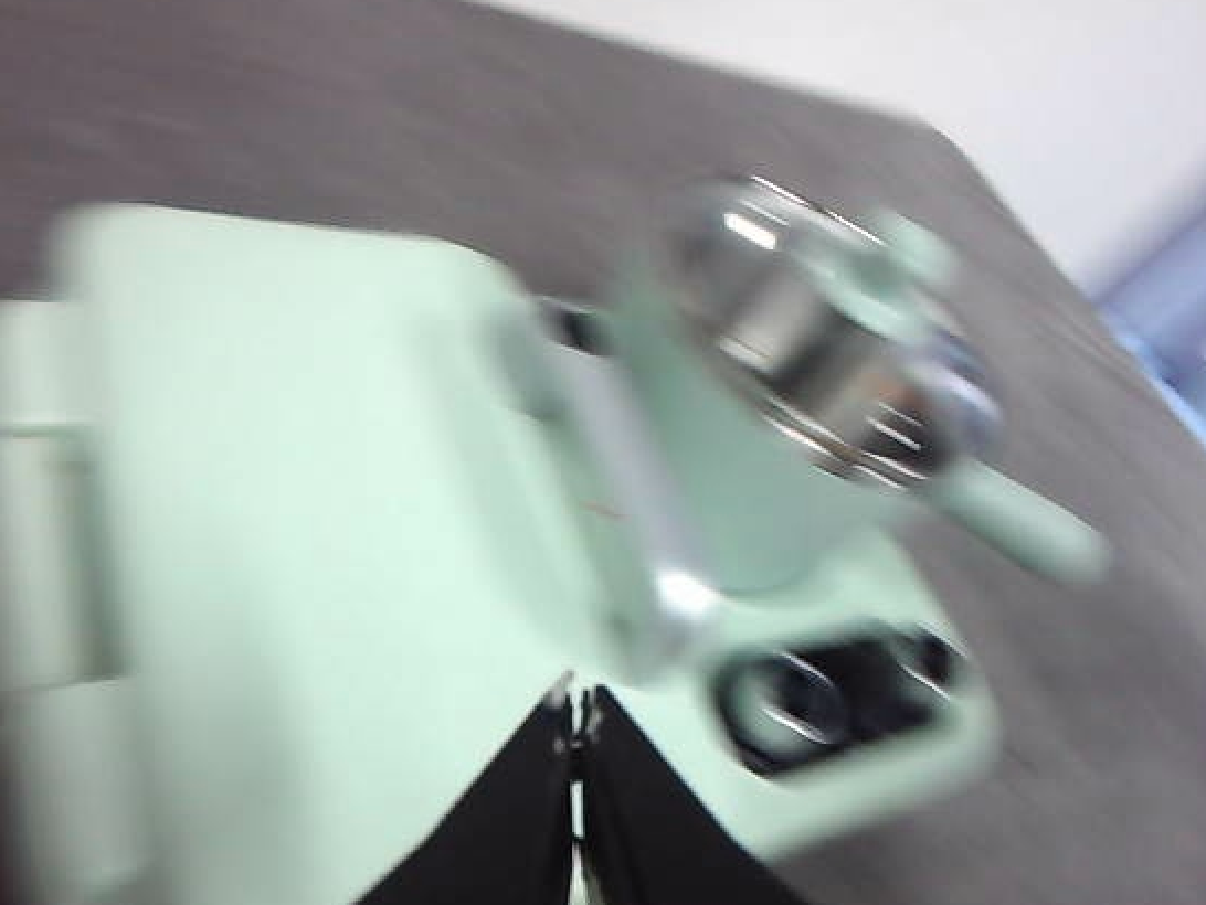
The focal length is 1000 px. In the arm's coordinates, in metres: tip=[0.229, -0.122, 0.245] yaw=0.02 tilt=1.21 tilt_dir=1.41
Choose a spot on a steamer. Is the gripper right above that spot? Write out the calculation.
Steamer: pixel (619, 462)
Spot straight below the gripper: below the picture
Gap right in the picture ≈ 0.053 m
Gap up in the picture ≈ 0.157 m
Picture right, in the arm's axes = (cos(yaw), sin(yaw)) = (cos(0.02), sin(0.02)) = (1.000, 0.020)
Picture up, in the arm's axes = (-sin(yaw), cos(yaw)) = (-0.020, 1.000)
Move = gap right × picture right + gap up × picture up = 0.053 × (1.000, 0.020) + 0.157 × (-0.020, 1.000) = (0.050, 0.158) m
Target = tip + move = (0.229, -0.122) + (0.050, 0.158) = (0.279, 0.036) m
Length of the move = √(0.050² + 0.158²) = 0.166 m
Lined up (within 0.02 m)? 0.166 ≥ 0.02, so no
